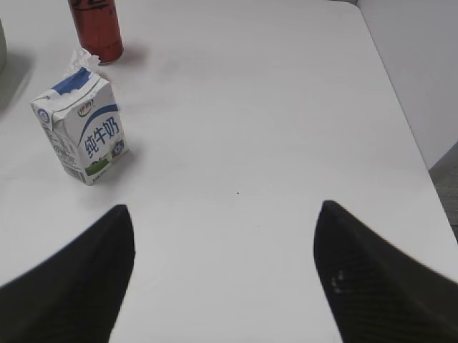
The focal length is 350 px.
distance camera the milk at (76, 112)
33.4 centimeters
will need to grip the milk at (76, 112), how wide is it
7.4 centimeters
